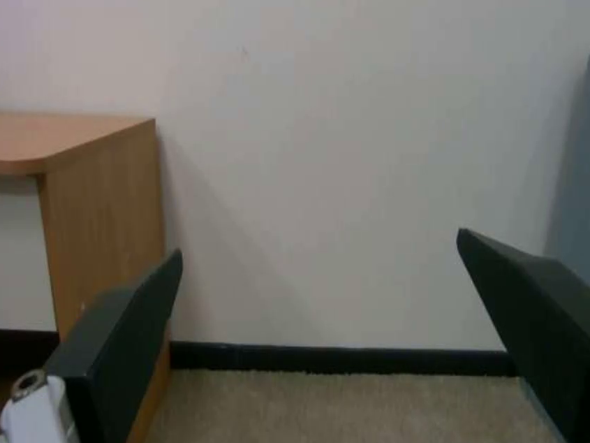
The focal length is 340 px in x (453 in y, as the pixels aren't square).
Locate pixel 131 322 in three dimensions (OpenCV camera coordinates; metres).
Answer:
(-0.047, 0.022, 0.097)

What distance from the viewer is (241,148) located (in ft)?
2.298

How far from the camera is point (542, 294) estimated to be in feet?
0.277

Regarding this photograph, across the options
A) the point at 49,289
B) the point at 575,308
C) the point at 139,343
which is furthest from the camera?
the point at 49,289

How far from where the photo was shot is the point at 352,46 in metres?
0.656

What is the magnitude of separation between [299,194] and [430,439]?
1.528 feet

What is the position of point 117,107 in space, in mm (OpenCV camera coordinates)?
(-356, -172, 676)

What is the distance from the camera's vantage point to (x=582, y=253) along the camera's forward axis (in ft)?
2.105

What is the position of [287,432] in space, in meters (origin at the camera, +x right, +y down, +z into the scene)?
(-0.016, 0.327, 0.704)

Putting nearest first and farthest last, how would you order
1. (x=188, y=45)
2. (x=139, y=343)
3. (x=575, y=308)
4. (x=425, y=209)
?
(x=575, y=308), (x=139, y=343), (x=188, y=45), (x=425, y=209)

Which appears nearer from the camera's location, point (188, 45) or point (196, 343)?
point (188, 45)

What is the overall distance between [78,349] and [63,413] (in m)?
0.014

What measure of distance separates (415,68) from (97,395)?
2.298 ft

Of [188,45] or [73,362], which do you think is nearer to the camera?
[73,362]

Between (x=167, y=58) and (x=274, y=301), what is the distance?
0.446 meters

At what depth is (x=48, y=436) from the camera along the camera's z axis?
6.5 cm

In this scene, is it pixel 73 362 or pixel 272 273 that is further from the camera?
pixel 272 273

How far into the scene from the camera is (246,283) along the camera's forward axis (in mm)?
776

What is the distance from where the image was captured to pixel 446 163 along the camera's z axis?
0.712 m

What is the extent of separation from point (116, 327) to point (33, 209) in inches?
15.15

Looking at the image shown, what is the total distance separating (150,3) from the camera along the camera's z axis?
0.633 metres

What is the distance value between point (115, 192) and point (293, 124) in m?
0.341

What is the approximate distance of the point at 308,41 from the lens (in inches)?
25.71
